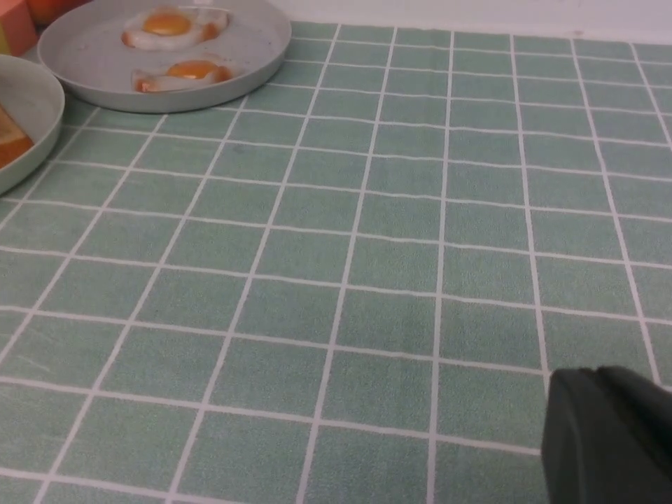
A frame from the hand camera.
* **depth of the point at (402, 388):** 28 centimetres
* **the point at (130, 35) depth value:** 51 centimetres
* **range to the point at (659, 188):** 38 centimetres
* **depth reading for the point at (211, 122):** 44 centimetres
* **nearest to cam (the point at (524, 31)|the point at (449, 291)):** the point at (449, 291)
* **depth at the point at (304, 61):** 51 centimetres
